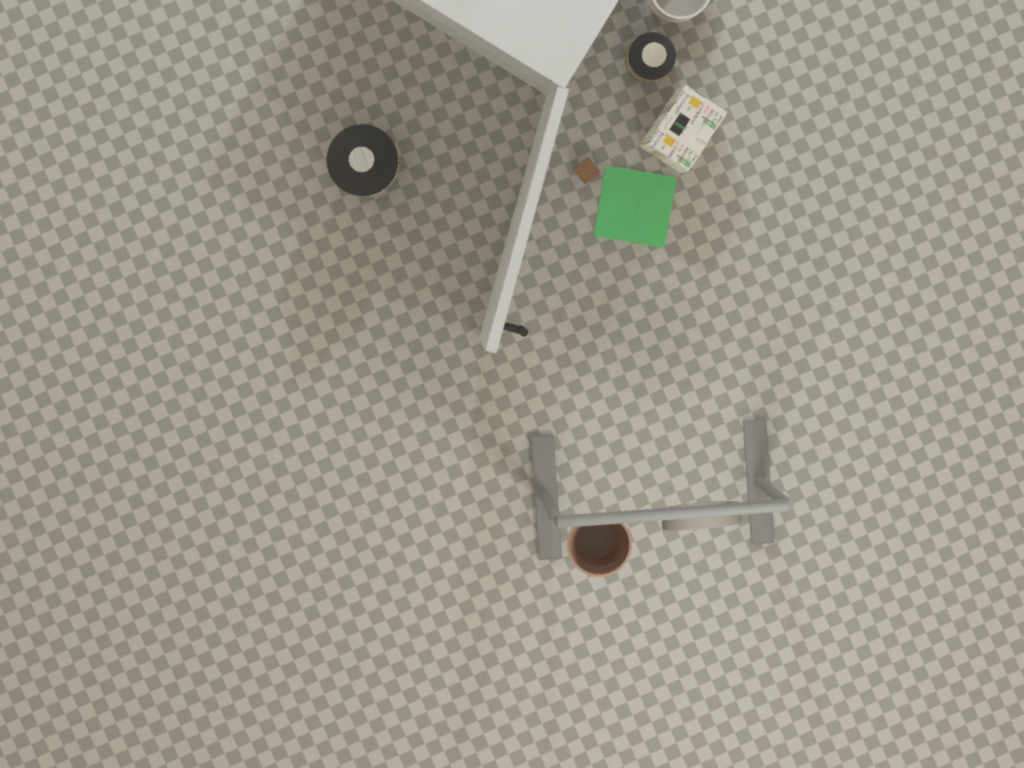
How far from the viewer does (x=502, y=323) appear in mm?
4666

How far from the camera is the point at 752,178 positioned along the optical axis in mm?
5098

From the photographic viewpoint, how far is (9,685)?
5.104 meters

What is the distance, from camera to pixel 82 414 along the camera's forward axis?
16.703 feet

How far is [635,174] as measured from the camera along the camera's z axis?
5.090 metres

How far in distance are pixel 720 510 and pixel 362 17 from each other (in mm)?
848

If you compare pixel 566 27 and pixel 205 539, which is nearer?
pixel 566 27

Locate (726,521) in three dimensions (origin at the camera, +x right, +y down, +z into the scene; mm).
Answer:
(257, 164, 4749)

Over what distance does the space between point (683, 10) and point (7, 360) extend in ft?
3.198

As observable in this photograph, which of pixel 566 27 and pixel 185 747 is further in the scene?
pixel 185 747

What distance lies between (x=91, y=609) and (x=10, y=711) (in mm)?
168

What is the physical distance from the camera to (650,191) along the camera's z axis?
509.2 centimetres

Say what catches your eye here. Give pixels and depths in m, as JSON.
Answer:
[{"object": "bottle", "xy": [362, 160], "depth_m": 4.775}]

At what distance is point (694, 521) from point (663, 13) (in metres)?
0.679

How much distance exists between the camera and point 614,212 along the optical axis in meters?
5.092

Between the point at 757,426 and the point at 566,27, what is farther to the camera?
the point at 757,426

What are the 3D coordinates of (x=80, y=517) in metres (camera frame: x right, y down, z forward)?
(-0.554, 0.171, 5.097)

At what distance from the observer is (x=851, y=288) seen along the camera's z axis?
16.757 feet
